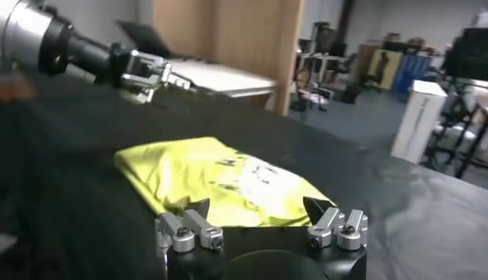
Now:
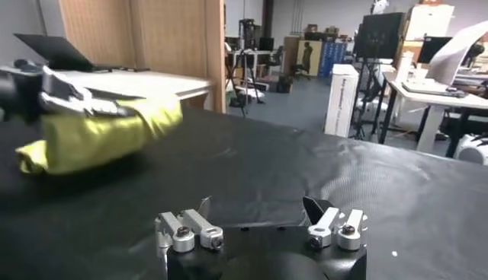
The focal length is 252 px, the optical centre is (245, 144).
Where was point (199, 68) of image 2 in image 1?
[267, 67]
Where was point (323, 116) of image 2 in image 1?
[391, 136]
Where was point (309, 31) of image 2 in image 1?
[389, 40]
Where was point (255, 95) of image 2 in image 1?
[317, 101]
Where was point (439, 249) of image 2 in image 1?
out of view
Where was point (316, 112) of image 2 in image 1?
[382, 129]
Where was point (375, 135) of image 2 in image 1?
[451, 166]
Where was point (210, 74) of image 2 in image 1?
[278, 75]
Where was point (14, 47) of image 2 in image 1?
[112, 31]
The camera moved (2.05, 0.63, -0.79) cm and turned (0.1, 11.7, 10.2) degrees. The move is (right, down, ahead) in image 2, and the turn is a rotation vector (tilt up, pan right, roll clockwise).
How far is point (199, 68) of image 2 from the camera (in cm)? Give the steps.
Same point in image 1: (267, 67)
Lens distortion: small
Corrected for the turn = (267, 67) rotated by (-0.1, -11.7, -10.2) degrees = (201, 69)
Parallax in x = 201 - 199 = 2 px, too small to triangulate
Depth ≈ 173.5 cm
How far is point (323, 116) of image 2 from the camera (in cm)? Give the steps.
Same point in image 1: (391, 136)
Lens distortion: small
Corrected for the turn = (391, 136) rotated by (-0.1, -11.7, -10.2) degrees = (326, 118)
Parallax in x = 326 - 323 = 3 px, too small to triangulate
Depth ≈ 378.9 cm
